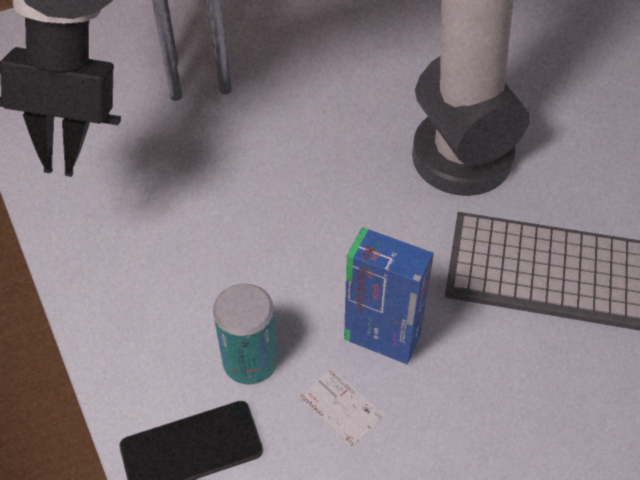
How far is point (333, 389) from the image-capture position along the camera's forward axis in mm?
1074

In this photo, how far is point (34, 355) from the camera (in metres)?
2.179

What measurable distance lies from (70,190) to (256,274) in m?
0.292

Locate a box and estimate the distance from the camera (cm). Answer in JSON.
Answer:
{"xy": [386, 294], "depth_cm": 99.5}

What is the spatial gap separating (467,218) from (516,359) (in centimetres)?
20.3

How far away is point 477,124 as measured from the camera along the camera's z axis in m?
1.134

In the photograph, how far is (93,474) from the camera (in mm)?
2006

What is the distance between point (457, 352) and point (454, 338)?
1.9 centimetres

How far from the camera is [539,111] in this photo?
52.54 inches

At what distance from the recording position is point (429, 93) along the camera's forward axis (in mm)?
1187

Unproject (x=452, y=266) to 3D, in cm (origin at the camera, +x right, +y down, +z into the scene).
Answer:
(16.6, 3.3, 115.9)

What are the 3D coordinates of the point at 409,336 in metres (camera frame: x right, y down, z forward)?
(0.101, 0.109, 1.041)

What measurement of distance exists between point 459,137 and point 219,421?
450mm

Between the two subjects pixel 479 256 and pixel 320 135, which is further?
pixel 320 135

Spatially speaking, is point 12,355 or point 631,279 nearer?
point 631,279

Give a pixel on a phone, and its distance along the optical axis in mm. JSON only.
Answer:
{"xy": [193, 445], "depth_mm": 1027}

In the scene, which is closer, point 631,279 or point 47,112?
point 47,112

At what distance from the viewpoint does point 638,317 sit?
111.2 centimetres

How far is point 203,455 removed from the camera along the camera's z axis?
1020 millimetres
